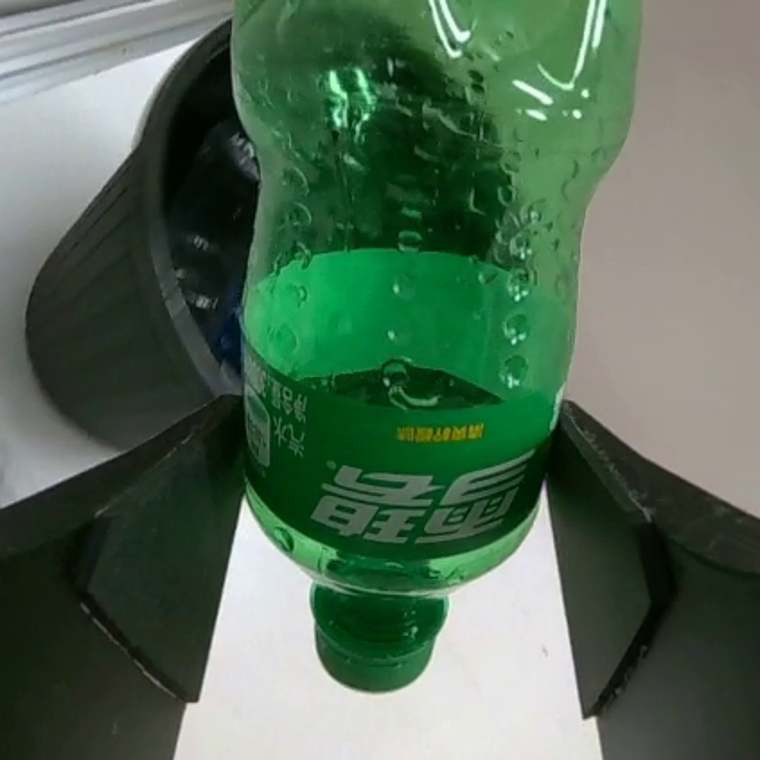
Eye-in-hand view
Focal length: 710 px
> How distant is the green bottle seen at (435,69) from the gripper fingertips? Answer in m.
0.073
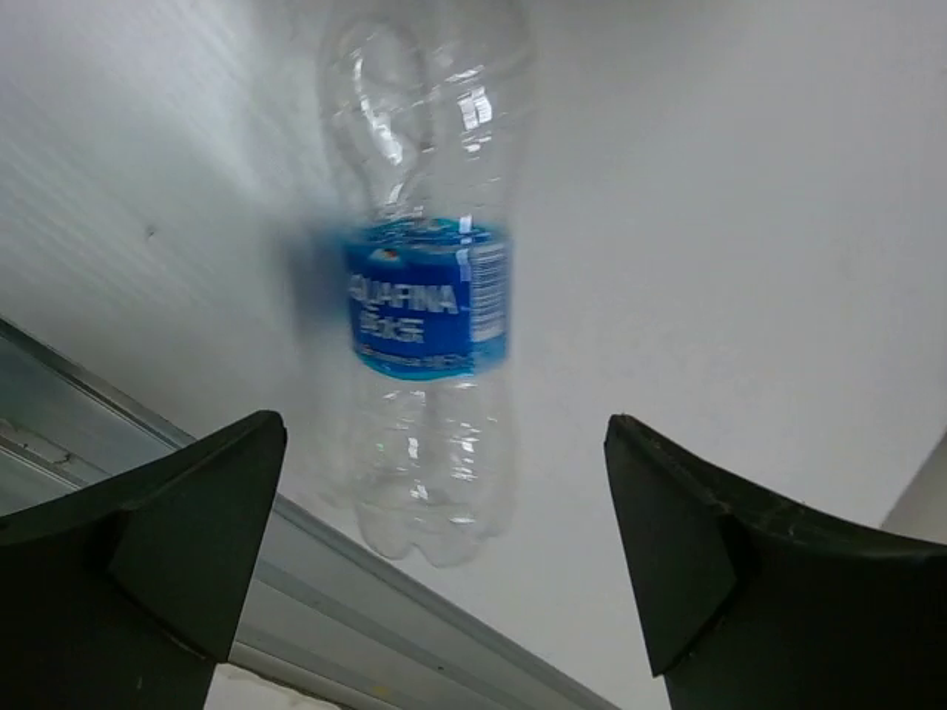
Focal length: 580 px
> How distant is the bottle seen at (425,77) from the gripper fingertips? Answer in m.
0.136
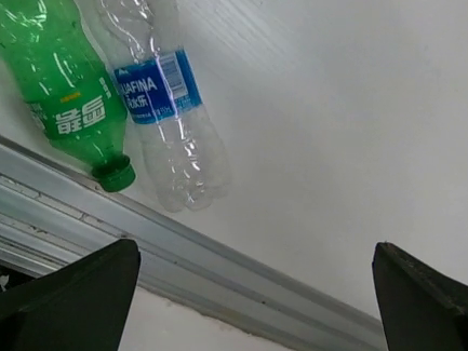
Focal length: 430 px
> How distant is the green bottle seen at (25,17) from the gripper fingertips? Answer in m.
0.222
